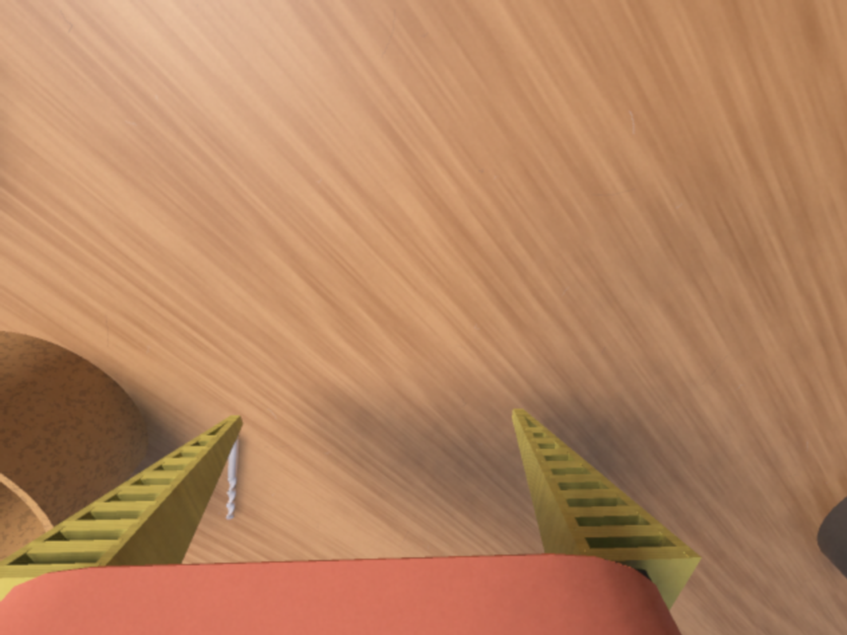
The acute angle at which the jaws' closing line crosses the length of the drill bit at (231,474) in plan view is 73 deg.
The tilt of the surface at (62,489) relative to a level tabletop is 89 deg.
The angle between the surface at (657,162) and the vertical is 90 deg.
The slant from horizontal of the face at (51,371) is 88 deg.
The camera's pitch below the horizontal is 64 deg.
